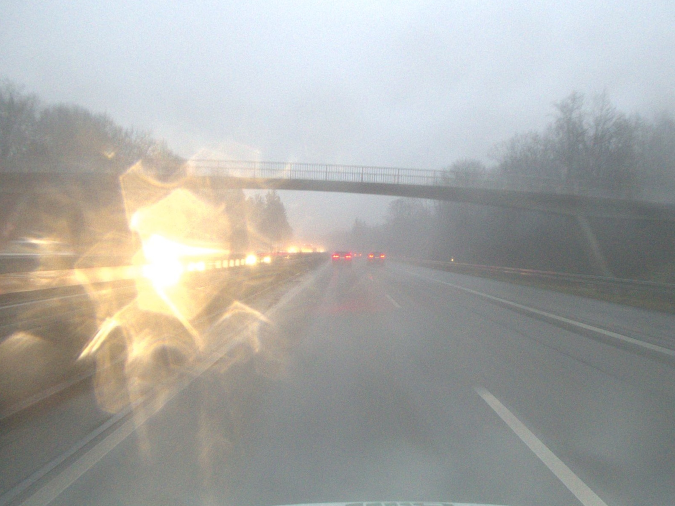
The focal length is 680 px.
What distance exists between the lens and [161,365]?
9506 millimetres

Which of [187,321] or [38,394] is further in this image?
[187,321]

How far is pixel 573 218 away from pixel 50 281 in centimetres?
3929

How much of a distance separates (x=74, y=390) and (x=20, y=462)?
220cm

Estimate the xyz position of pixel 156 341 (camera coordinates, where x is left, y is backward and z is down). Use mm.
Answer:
(2823, -10834, 1314)

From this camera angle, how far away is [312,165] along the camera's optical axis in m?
42.2

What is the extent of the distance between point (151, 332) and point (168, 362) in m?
1.60

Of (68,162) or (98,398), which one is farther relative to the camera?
(68,162)

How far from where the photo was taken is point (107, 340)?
388 inches

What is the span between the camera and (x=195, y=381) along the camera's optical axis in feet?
27.3

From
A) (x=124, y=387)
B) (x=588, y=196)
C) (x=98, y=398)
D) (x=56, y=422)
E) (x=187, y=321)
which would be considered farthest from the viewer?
(x=588, y=196)

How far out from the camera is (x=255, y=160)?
4235 cm

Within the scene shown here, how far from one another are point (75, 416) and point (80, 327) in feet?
17.8

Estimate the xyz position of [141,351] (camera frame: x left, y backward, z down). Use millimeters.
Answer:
(2791, -9880, 1330)

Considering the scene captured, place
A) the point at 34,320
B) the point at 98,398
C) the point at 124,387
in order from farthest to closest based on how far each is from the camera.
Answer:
the point at 34,320, the point at 124,387, the point at 98,398

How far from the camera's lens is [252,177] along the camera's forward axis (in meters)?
42.3

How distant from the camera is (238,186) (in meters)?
43.1

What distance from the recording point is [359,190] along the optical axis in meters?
43.0

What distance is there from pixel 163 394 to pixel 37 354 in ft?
6.90

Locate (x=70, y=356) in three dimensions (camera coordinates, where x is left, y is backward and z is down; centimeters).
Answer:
(318, -830, 117)

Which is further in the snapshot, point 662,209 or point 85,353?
point 662,209

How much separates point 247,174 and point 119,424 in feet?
122

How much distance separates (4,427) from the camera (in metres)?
5.67
